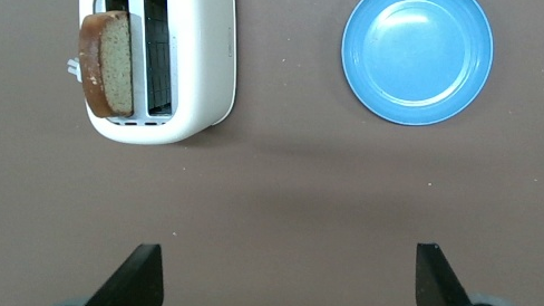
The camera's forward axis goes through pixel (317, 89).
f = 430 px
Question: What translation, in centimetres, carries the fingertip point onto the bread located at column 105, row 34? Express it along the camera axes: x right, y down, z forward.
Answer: [-18.9, -11.5, 23.9]

